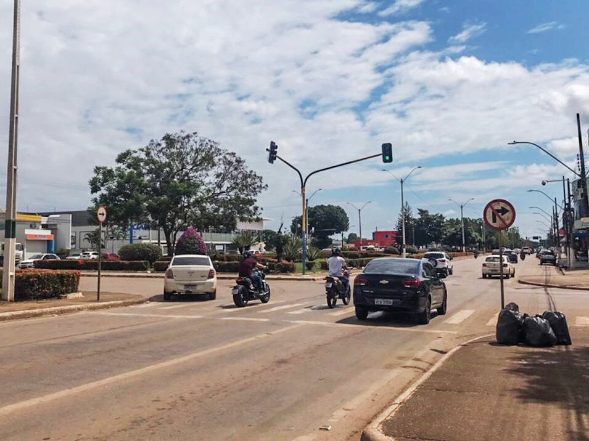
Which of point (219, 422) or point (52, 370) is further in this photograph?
point (52, 370)

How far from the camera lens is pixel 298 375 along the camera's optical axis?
26.1 ft

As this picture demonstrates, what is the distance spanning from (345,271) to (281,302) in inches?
104

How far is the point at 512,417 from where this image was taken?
5.47 m

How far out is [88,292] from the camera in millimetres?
21367

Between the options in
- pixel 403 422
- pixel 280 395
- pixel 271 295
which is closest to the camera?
pixel 403 422

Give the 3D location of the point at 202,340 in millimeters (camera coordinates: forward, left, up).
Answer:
(10875, 1728, -2268)

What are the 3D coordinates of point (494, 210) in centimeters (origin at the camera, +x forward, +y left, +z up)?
(1255, -437, 21)

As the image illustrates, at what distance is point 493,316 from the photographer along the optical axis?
15.1 meters

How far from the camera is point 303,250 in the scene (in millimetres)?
34809

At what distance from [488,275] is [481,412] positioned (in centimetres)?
3272

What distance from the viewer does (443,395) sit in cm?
630

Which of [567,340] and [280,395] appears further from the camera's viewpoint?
[567,340]

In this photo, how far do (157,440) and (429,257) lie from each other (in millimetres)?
36516

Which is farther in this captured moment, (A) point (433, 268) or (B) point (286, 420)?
(A) point (433, 268)

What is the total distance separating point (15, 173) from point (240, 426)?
46.9ft

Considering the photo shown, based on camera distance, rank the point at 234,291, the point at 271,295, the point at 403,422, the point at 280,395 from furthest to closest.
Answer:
1. the point at 271,295
2. the point at 234,291
3. the point at 280,395
4. the point at 403,422

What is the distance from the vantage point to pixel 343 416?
6.00 m

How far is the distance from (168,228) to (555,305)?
3992cm

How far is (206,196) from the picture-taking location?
53.0 meters

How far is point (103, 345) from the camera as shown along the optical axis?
1029cm

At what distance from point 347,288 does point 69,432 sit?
13.0m

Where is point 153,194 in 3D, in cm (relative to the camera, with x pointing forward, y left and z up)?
(5177, 1258, 234)
